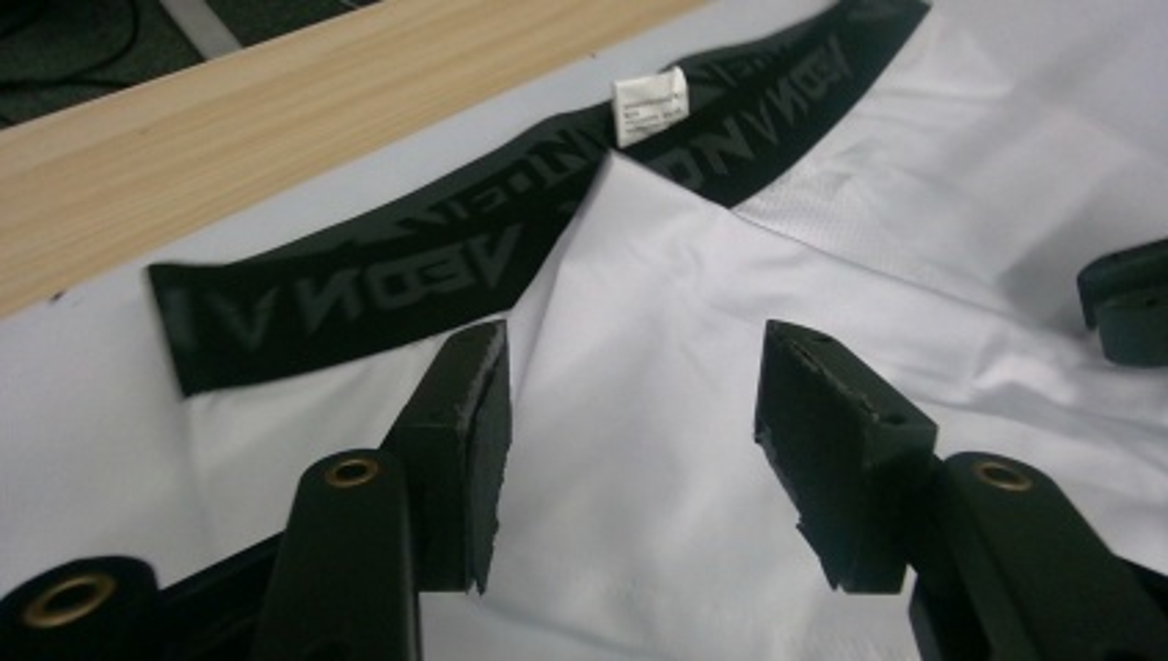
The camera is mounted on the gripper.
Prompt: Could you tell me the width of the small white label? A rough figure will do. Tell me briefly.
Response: The width across the small white label works out to 18 mm.

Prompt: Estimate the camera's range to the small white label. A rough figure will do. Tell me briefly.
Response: Along the camera's viewing axis, the small white label is 208 mm out.

